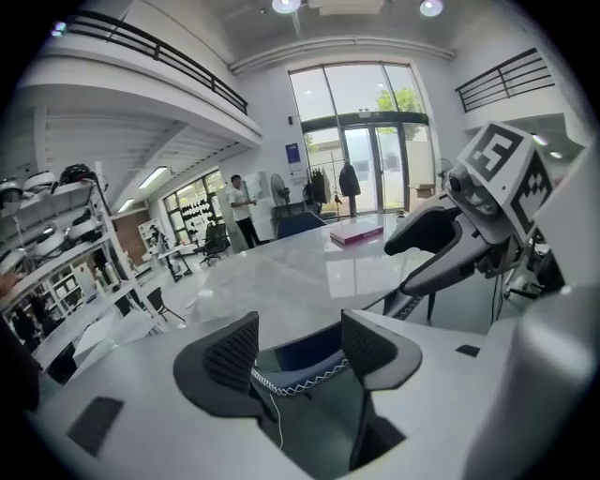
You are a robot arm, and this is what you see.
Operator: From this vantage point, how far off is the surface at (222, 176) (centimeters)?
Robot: around 358.2 cm
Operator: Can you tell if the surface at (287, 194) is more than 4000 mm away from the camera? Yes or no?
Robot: no
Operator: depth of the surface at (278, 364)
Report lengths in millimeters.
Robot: around 234 mm
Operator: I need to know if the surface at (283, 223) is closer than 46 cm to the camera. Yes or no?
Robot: no
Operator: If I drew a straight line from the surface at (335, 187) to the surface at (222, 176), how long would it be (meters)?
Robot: around 3.195 m
